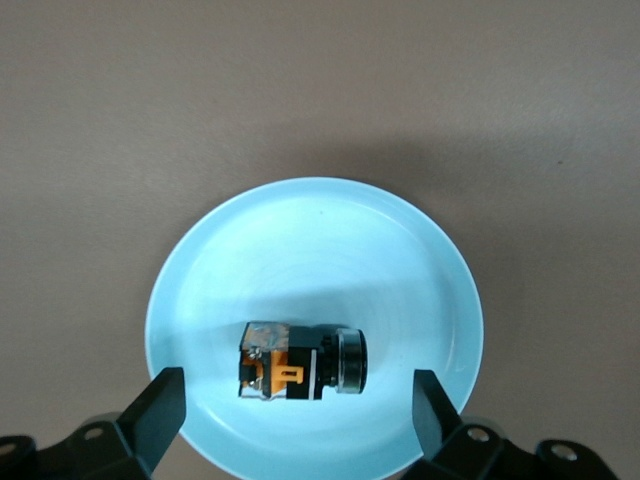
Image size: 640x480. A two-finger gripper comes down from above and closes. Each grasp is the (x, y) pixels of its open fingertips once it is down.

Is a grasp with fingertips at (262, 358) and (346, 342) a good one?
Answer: No

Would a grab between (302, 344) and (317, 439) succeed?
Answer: No

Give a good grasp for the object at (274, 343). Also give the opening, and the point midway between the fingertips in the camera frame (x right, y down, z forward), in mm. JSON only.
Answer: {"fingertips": [[232, 365], [377, 335]], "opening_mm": 85, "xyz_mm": [-11, 61, 222]}

